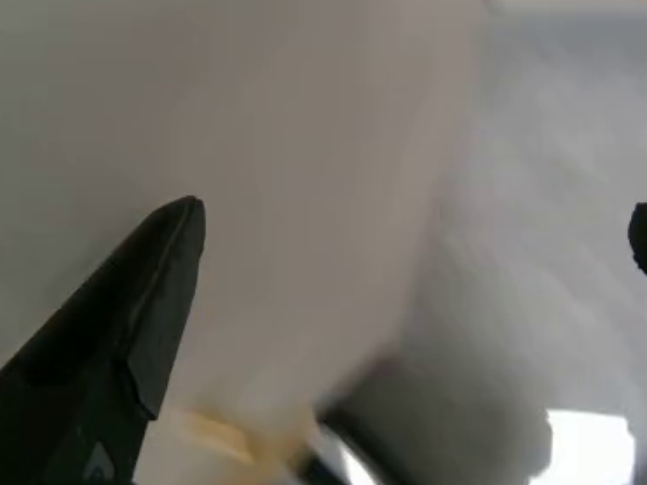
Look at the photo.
the spot at pixel (497, 419) depth value:
71 cm
the spot at pixel (599, 405) distance from lens:
68 cm
the spot at pixel (487, 248) distance to camera:
71 cm
the spot at pixel (595, 318) z-depth:
68 cm
the spot at pixel (469, 356) range from camera:
72 cm
the spot at pixel (630, 348) depth from viewpoint:
67 cm
